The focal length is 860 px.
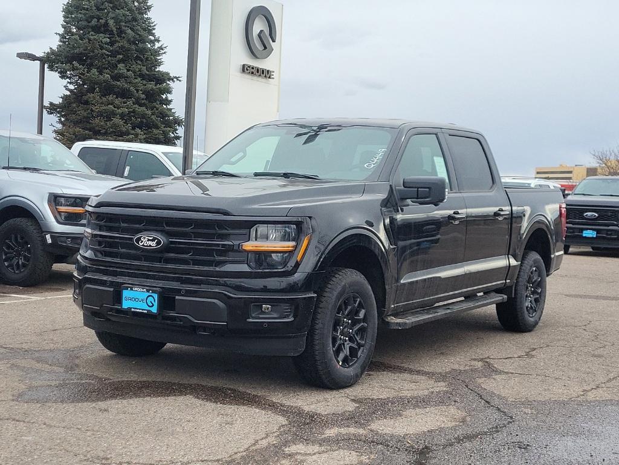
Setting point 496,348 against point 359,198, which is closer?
point 359,198

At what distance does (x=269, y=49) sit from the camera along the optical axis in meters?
22.4

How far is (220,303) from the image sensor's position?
5.03m

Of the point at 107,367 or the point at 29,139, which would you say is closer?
the point at 107,367

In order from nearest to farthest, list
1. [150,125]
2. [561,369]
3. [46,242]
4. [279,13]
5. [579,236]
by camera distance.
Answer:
1. [561,369]
2. [46,242]
3. [579,236]
4. [279,13]
5. [150,125]

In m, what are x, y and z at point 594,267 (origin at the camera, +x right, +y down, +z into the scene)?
(5.25, 0.65, 15.77)

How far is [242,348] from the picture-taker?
16.9 feet

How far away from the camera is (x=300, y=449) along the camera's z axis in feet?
14.0

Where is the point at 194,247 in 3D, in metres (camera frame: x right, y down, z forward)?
(-0.69, 0.09, 5.15)

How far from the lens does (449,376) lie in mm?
6113

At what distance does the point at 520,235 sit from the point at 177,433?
4526mm

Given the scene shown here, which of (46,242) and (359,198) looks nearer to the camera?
(359,198)

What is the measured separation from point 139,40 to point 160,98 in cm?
278

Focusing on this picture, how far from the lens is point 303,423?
472 centimetres

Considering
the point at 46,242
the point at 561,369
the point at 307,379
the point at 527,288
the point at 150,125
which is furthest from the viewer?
the point at 150,125

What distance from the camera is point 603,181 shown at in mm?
19875

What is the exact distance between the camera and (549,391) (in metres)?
5.76

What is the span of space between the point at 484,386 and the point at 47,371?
297 cm

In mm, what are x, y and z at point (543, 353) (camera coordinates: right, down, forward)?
(1952, 1012, 7145)

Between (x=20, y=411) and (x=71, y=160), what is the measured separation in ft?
22.9

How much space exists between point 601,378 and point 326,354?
2.23m

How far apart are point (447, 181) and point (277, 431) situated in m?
3.16

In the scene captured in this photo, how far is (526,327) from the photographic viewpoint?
8.14 meters
